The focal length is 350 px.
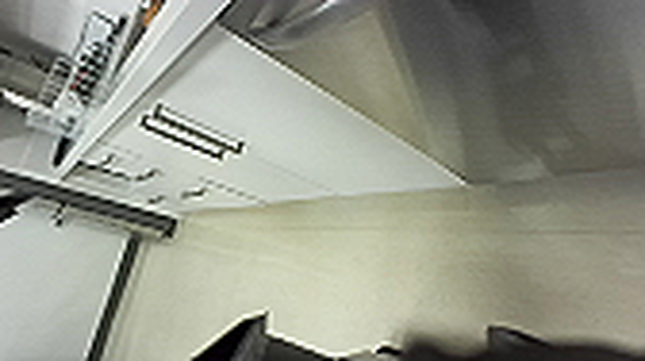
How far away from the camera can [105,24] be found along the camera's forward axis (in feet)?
5.262

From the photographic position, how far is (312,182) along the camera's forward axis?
1.153 meters

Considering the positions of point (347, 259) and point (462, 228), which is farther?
point (347, 259)

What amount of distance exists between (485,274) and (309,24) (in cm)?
79.8

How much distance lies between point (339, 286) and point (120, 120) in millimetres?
868

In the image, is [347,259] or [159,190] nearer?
[347,259]

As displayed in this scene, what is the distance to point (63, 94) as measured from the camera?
1.453 meters

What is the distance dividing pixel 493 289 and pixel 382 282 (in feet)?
1.127

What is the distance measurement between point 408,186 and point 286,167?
369mm

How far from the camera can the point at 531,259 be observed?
826mm

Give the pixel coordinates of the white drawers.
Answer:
(193,136)

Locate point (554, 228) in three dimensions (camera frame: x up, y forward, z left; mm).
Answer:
(-114, 812, -545)

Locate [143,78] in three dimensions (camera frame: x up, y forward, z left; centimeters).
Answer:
(18.8, 64.3, 33.0)

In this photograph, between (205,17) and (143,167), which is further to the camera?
(143,167)

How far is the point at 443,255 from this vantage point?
3.236 feet

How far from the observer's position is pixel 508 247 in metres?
0.869

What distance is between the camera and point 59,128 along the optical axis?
1837 millimetres

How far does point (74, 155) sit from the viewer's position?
145.6 cm
